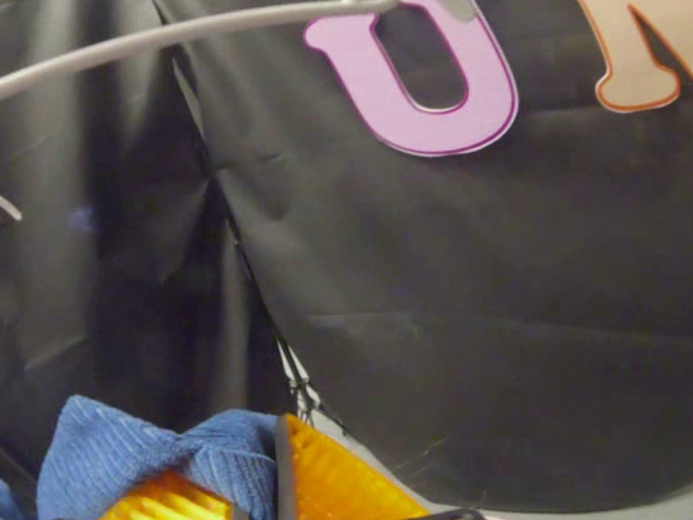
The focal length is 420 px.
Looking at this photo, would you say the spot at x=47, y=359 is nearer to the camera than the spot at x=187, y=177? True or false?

True

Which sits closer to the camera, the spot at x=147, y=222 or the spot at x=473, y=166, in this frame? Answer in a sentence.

Depth-wise, of the spot at x=147, y=222 and the spot at x=473, y=166, the nearer is the spot at x=473, y=166.

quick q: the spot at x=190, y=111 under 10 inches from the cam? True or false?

False

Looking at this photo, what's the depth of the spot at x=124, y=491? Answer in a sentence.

The distance between the lens and the spot at x=124, y=491 is 3.0 inches.

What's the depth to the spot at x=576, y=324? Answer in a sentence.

The estimated depth of the spot at x=576, y=324 from the camera is 19.5 inches.

